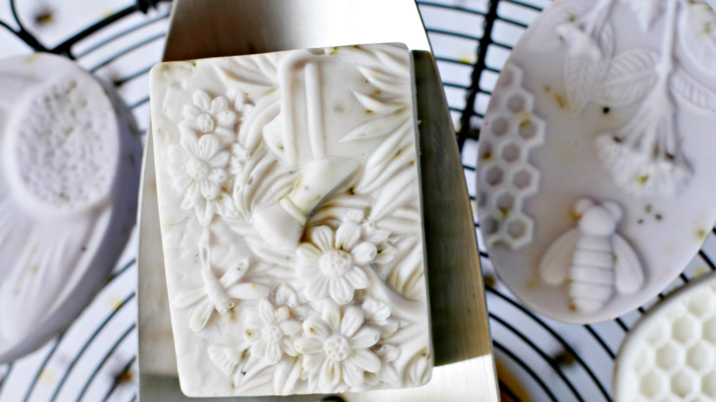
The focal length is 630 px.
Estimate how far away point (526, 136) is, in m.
0.186
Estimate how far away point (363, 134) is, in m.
0.145
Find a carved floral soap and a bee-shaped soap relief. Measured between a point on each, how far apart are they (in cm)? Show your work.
Carved floral soap: pixel (291, 222), depth ≈ 14.4 cm
Bee-shaped soap relief: pixel (592, 259), depth ≈ 17.9 cm
Gap across the image ≈ 8.3 cm
Depth gap = 17.9 − 14.4 = 3.5 cm
Total distance = √(gap across the image² + depth gap²) = √(8.3² + 3.5²) = 9.0 cm
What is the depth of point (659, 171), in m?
0.182
